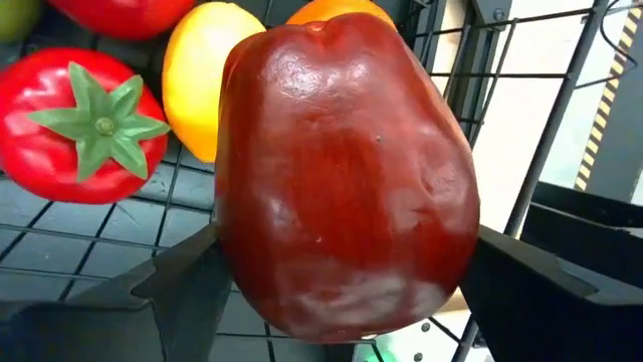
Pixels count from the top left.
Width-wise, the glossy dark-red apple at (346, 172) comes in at 6 centimetres.
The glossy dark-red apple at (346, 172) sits 7 centimetres from the camera.
